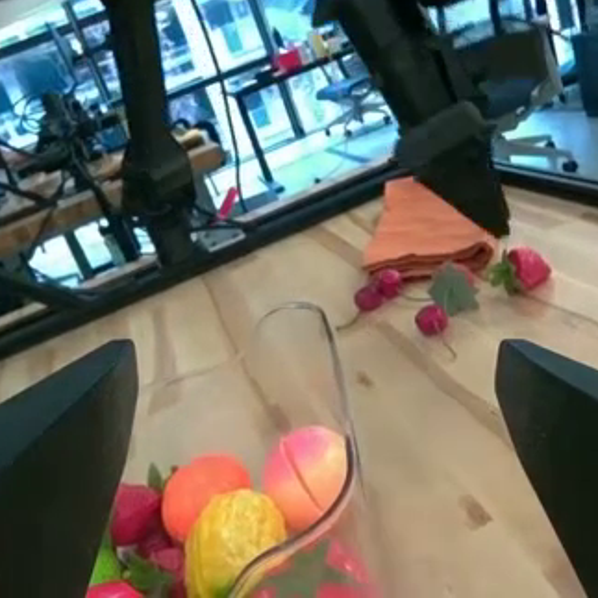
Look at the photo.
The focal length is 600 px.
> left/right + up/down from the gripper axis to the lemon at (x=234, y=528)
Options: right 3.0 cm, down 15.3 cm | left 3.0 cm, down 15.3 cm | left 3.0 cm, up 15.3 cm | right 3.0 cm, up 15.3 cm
left 3.0 cm, down 15.3 cm
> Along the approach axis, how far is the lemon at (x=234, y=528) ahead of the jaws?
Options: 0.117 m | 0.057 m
0.117 m
